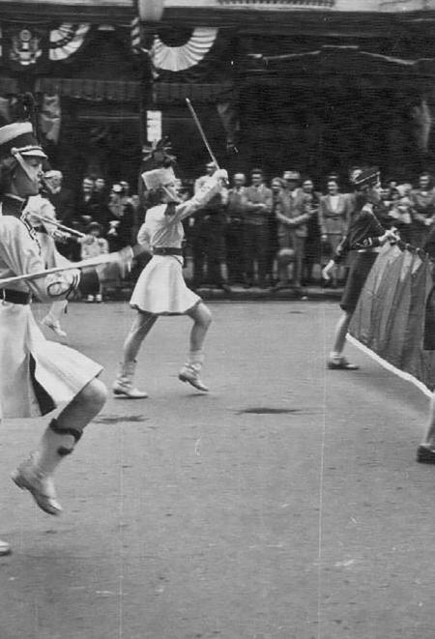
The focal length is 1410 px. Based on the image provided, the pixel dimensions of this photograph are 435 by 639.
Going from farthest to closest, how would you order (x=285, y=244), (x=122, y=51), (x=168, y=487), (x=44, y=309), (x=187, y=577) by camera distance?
(x=122, y=51) → (x=285, y=244) → (x=44, y=309) → (x=168, y=487) → (x=187, y=577)

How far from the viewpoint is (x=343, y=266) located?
21188mm

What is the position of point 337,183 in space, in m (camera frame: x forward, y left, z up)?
(22.78, -1.95, 2.21)

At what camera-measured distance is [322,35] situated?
25.2 m

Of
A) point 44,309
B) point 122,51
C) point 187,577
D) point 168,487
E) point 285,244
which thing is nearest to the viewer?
point 187,577

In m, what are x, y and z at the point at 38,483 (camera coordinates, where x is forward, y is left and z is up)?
(6.42, 0.82, -0.75)

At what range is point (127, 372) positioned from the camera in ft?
34.9

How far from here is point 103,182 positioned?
70.6ft

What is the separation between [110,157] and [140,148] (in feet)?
2.07

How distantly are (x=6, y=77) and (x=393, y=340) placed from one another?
13714 millimetres

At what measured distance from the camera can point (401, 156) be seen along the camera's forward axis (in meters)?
25.4

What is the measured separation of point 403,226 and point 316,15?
21.0 feet

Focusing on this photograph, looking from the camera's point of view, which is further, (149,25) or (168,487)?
(149,25)

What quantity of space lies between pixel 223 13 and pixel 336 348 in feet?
43.8

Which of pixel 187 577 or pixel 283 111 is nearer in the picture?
pixel 187 577

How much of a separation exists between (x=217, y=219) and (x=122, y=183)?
1773mm

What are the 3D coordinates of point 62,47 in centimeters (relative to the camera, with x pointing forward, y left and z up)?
(2391, 264, 462)

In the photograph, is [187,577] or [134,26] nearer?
[187,577]

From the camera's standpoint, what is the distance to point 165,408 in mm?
10156

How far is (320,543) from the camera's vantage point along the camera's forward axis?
248 inches

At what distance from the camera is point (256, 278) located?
827 inches

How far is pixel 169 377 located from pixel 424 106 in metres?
14.8

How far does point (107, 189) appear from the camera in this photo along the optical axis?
2145 cm
